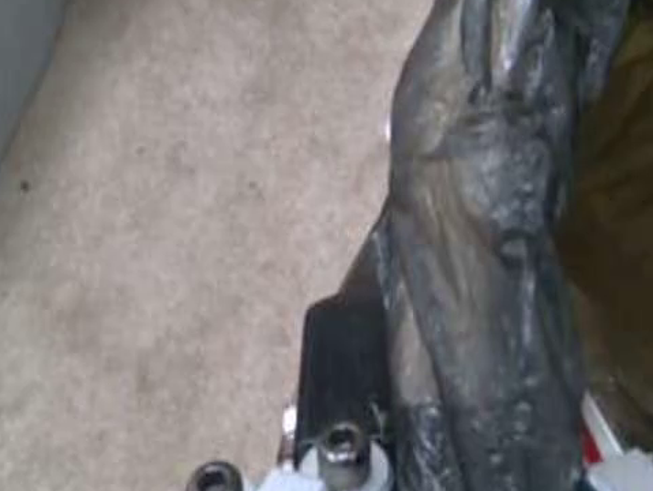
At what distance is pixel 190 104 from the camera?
0.87 metres

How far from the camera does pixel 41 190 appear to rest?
790 millimetres

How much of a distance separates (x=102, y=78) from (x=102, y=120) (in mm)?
64

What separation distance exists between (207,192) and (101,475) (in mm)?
280

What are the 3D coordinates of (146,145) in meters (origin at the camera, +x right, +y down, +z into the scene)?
(-0.218, -0.092, 0.827)

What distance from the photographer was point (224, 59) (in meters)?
0.91

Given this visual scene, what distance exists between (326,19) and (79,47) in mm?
340

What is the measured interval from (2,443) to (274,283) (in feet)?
0.92

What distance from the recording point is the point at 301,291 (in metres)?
0.70

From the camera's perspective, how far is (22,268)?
72.7 centimetres

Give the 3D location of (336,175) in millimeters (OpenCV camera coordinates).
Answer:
(13, -63, 796)

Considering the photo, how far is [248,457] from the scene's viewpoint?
0.60 m

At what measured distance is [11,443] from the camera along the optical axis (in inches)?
24.23

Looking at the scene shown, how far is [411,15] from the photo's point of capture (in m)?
0.96

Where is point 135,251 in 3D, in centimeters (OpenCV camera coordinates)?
(-20.6, 0.5, 73.7)

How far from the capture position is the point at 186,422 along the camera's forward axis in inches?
24.59

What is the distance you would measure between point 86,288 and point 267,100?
11.60 inches

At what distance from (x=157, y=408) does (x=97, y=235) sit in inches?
7.70
